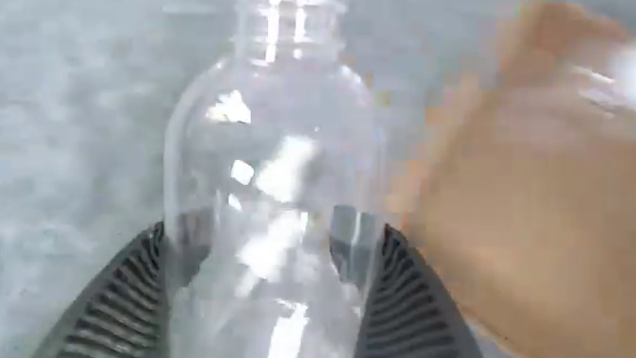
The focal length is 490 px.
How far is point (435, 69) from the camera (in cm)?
28.9
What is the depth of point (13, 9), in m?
0.304
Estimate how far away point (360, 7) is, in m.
0.296
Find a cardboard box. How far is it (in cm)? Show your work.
Position in the image: (548, 207)
Endpoints: (513, 19), (513, 354)
Size in pixels = 354 - 19 = 335 px
Real size ~ 18.8 cm
Distance from the camera = focal length * real size / size in pixels = 490 * 18.8 / 335 = 27.5 cm
